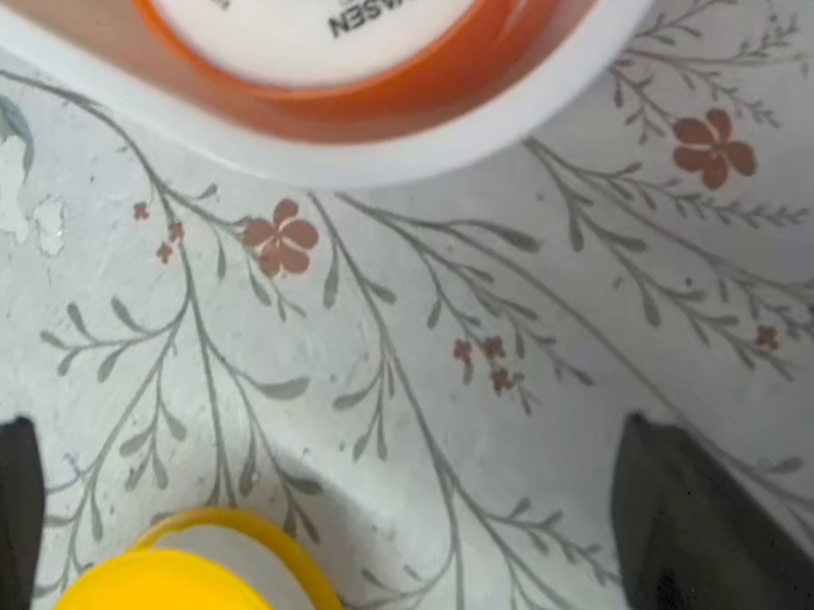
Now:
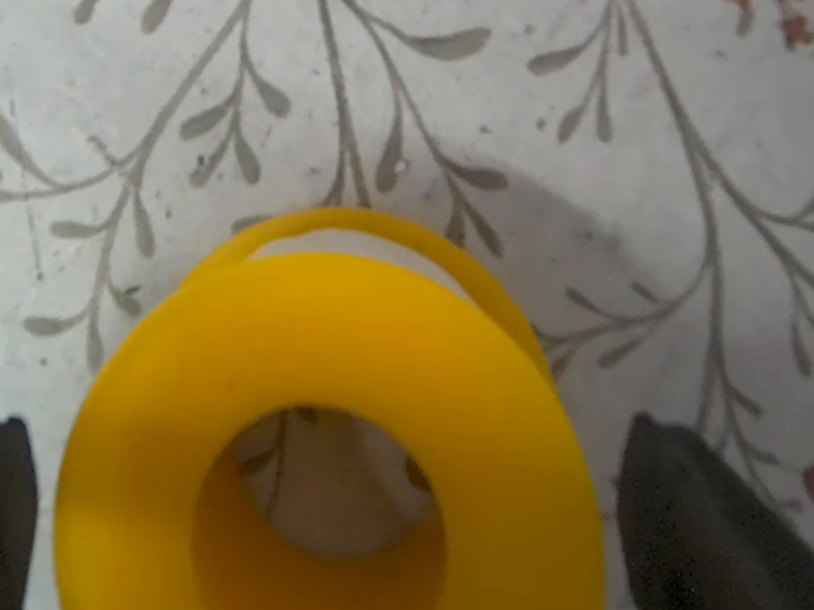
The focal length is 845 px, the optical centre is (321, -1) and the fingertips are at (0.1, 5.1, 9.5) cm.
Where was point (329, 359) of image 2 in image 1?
out of view
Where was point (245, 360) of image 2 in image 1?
out of view
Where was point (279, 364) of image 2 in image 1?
out of view
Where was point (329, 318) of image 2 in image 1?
[162, 596]
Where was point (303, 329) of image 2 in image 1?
[148, 603]
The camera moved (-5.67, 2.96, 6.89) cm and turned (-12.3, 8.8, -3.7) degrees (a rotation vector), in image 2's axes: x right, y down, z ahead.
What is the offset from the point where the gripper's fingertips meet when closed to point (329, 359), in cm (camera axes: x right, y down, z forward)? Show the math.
Match in image 1: out of view, so can't triangulate
Depth by eye ≈ 8.7 cm
Right of the camera ≈ 0.1 cm
Down from the camera ≈ 3.5 cm
From the fingertips = (right, down, depth) - fingertips = (0.1, 3.5, 8.7) - (0.1, 5.1, 9.5) = (0.0, -1.6, -0.8) cm
Between the fingers? no
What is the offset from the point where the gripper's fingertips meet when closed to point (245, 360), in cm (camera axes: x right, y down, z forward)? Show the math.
Match in image 1: out of view, so can't triangulate
Depth by eye ≈ 8.8 cm
Right of the camera ≈ -0.8 cm
Down from the camera ≈ 3.5 cm
From the fingertips = (right, down, depth) - fingertips = (-0.8, 3.5, 8.8) - (0.1, 5.1, 9.5) = (-0.9, -1.6, -0.7) cm
Between the fingers? maybe
